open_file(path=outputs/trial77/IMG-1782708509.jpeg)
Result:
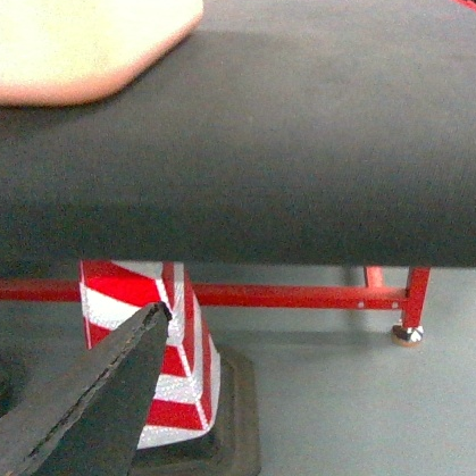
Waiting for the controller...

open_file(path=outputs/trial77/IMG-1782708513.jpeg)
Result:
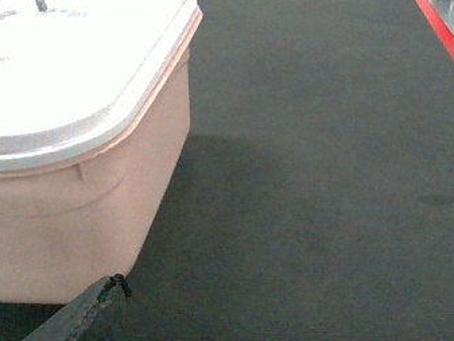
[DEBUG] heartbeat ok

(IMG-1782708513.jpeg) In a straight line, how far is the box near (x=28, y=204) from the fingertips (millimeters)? Distance is 265 mm.
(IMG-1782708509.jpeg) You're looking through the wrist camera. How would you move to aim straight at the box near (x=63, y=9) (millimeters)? 137 mm left and 44 mm up, then it's aligned.
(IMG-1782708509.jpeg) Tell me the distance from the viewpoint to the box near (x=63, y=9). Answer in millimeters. About 234 mm from the camera.
